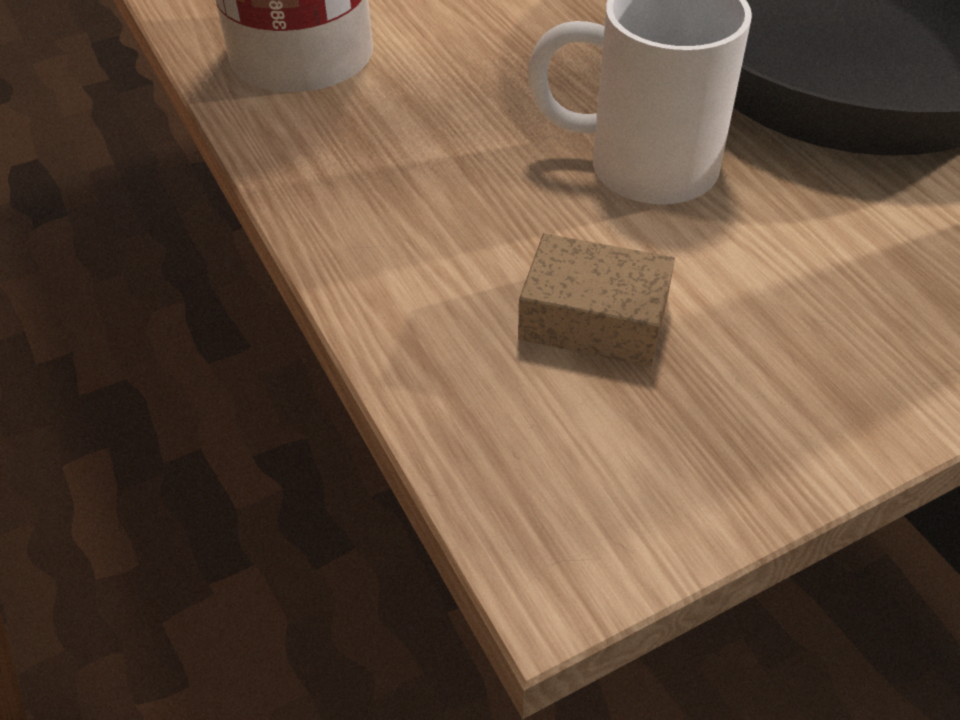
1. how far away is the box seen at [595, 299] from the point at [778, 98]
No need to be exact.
7 inches or so.
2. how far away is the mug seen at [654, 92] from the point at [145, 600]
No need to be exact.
38 inches or so.
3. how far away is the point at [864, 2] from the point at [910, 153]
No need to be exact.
6 inches or so.
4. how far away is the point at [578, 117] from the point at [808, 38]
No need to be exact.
7 inches or so.
